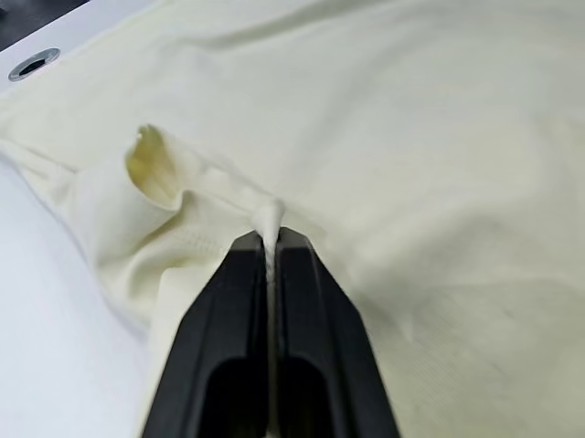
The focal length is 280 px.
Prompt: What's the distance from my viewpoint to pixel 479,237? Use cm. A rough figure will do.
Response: 9 cm

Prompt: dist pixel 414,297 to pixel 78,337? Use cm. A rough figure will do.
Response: 13 cm

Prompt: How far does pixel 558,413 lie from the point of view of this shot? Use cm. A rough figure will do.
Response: 7 cm

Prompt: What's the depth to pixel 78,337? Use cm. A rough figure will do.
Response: 11 cm

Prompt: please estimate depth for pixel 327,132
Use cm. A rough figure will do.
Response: 15 cm

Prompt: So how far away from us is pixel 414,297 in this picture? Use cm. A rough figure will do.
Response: 9 cm

